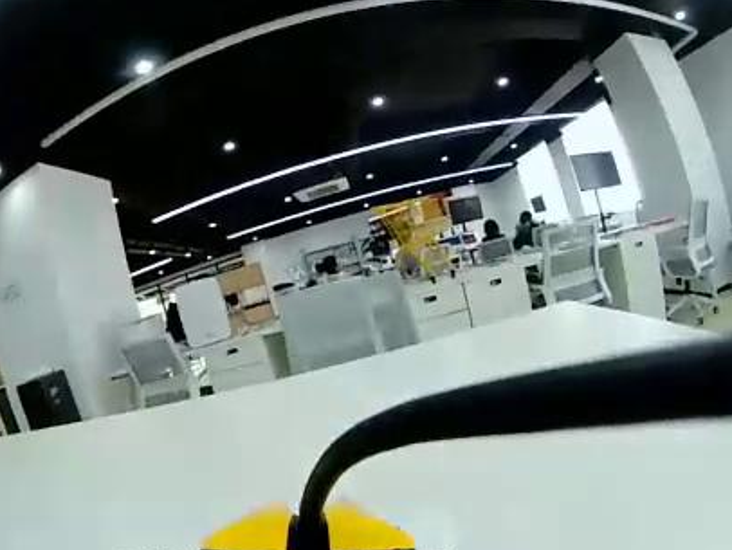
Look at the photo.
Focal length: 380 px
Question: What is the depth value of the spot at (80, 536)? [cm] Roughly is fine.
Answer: About 24cm

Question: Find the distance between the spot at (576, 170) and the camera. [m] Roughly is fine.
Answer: About 3.18m

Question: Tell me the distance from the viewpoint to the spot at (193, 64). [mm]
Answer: About 2508mm

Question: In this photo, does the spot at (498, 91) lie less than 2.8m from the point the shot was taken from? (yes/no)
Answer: No

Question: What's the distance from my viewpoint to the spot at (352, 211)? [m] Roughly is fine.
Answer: About 5.30m

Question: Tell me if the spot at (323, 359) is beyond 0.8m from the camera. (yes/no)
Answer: Yes

